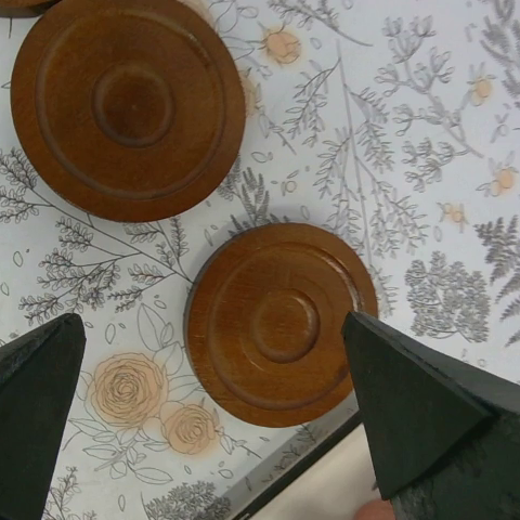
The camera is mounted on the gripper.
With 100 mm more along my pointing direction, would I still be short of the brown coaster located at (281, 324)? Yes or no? No
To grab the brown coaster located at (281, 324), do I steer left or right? Right
